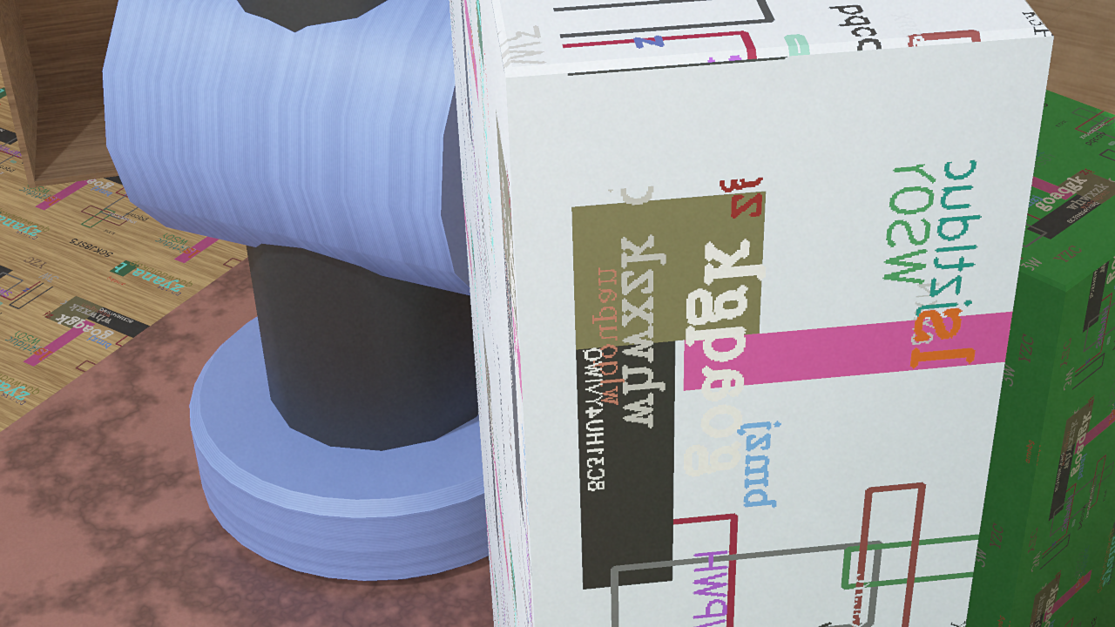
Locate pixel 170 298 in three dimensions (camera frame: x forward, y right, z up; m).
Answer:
(1.909, -0.433, 0.017)

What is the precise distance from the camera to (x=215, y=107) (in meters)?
0.486

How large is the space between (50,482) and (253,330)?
0.290 feet

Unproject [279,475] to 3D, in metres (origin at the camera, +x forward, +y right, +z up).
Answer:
(0.547, -0.089, -0.052)

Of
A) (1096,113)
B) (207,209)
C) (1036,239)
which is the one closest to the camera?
(1036,239)

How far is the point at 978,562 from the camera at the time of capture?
1.258 ft

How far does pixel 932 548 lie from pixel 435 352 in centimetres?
32.6

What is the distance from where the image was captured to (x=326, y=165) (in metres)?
0.478

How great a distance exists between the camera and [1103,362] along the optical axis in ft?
1.184

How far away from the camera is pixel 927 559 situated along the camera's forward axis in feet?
0.751

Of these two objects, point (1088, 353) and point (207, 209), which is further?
point (207, 209)

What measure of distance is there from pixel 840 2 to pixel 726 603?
8.3 centimetres

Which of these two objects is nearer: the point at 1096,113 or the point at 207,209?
the point at 1096,113

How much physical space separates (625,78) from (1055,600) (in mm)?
260

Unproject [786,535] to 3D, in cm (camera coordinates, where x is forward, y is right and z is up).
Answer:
(22.4, 3.0, -2.9)

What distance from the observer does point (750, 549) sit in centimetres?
22.4

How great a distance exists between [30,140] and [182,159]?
1.735m

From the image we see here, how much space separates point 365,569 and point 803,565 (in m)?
0.338

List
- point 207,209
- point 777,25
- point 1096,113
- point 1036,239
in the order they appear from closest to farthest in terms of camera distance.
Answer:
point 777,25
point 1036,239
point 1096,113
point 207,209

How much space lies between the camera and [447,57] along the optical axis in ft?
1.512

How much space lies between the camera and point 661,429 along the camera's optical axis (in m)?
0.211

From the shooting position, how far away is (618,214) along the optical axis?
7.59 inches
